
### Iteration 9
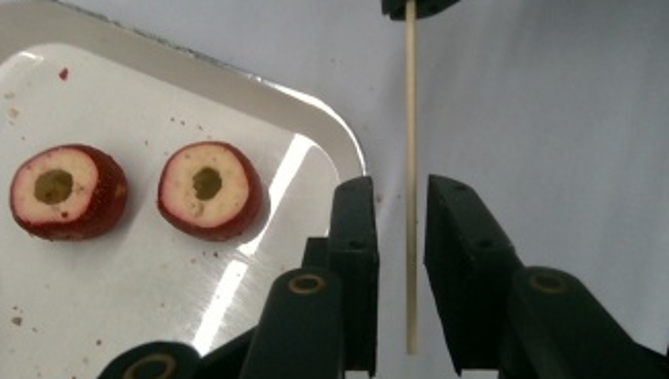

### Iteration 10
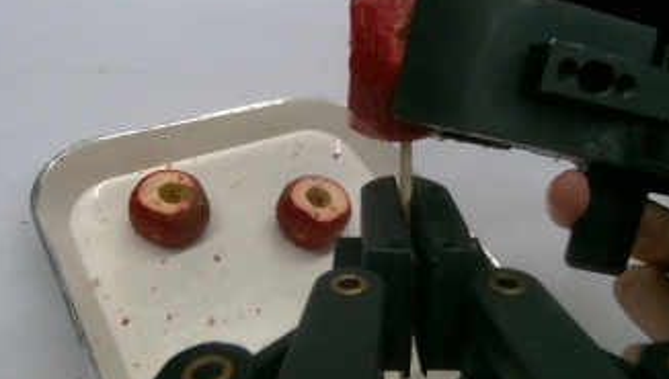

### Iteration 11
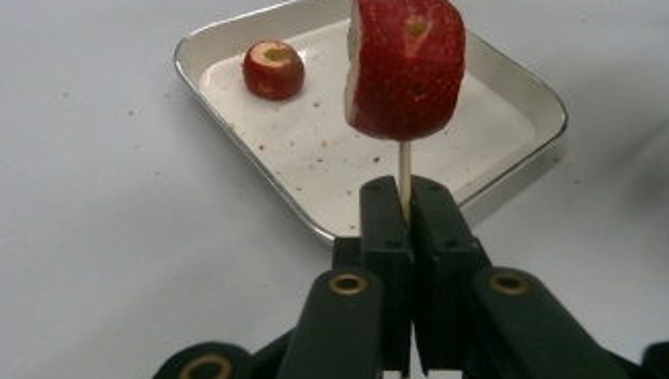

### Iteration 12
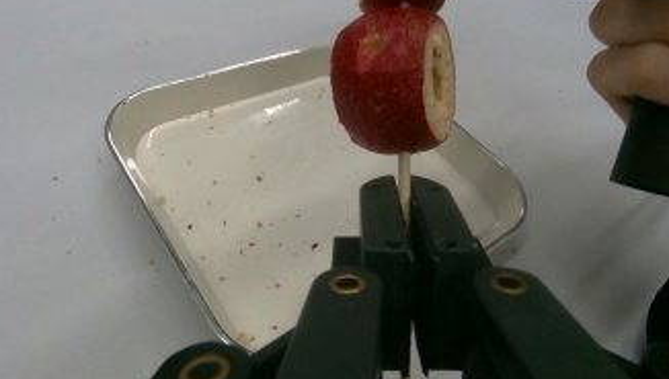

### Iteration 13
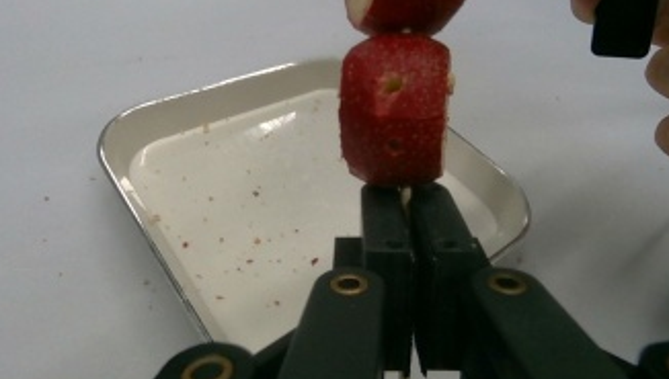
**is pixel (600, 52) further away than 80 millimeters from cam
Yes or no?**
Yes.

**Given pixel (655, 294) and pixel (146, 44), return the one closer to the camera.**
Pixel (655, 294).

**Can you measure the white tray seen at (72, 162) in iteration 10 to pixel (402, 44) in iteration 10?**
149 millimeters.

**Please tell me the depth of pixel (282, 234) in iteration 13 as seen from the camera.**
187 millimeters.

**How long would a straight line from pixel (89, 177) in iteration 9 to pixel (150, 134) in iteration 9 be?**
30 millimeters.

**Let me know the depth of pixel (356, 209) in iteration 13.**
202 millimeters.

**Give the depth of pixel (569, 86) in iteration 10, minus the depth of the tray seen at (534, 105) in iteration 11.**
-158 millimeters.

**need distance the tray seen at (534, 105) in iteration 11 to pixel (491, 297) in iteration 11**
193 millimeters.

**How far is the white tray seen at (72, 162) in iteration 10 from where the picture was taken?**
173 millimeters.

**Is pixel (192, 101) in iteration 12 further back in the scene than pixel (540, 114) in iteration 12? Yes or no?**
No.

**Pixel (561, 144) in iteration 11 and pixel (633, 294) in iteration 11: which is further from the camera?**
Pixel (561, 144) in iteration 11.

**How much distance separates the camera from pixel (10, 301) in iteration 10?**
150 millimeters.

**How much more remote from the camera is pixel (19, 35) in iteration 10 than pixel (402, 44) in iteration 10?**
161 millimeters.

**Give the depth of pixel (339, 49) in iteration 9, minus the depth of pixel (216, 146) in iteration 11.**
-30 millimeters.

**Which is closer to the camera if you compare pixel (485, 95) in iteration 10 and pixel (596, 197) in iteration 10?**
Pixel (485, 95) in iteration 10.

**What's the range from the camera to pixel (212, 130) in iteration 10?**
207 millimeters.

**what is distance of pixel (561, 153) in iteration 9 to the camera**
159 millimeters.

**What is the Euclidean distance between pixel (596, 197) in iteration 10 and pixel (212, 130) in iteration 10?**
158 millimeters.

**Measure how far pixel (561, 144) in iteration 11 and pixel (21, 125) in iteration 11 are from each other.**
253 millimeters.

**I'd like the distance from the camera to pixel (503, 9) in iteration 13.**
395 millimeters.

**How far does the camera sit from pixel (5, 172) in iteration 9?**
156 millimeters.

